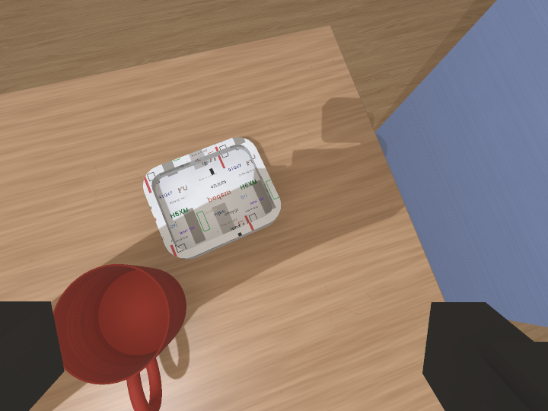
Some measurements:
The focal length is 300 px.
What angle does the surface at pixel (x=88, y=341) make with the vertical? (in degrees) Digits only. 2
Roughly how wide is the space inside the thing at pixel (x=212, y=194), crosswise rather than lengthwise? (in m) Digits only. 0.084
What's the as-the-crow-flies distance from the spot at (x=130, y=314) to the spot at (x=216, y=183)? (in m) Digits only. 0.154
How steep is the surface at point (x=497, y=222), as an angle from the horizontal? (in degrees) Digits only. 90
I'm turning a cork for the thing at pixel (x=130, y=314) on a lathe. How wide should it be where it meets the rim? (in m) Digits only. 0.082
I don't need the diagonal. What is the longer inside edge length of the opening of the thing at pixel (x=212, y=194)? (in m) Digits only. 0.107
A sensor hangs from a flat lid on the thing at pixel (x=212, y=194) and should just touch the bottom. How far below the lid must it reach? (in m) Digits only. 0.013
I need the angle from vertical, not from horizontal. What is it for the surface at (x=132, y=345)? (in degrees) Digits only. 90
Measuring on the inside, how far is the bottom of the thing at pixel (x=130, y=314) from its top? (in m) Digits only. 0.069
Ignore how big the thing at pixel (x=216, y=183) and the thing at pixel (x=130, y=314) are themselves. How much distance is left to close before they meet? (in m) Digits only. 0.018
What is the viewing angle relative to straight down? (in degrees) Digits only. 14
